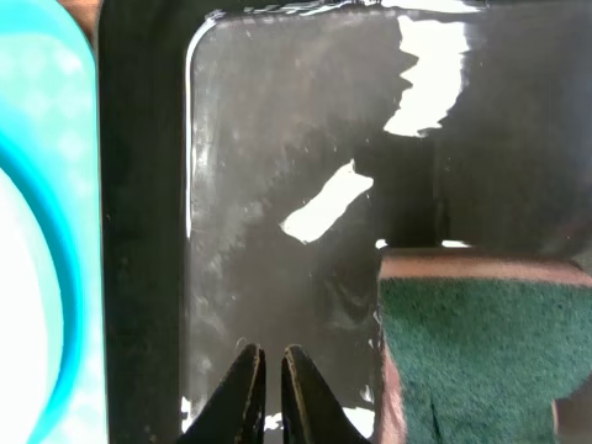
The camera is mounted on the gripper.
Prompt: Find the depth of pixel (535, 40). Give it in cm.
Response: I'd estimate 12.1 centimeters.

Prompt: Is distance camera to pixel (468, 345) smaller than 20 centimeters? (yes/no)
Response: Yes.

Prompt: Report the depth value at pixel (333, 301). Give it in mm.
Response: It's roughly 146 millimeters from the lens.

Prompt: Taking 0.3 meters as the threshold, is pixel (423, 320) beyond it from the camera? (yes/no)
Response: No.

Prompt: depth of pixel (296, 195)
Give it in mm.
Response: Maybe 144 millimeters.

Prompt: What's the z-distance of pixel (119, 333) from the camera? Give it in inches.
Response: Its depth is about 6.2 inches.

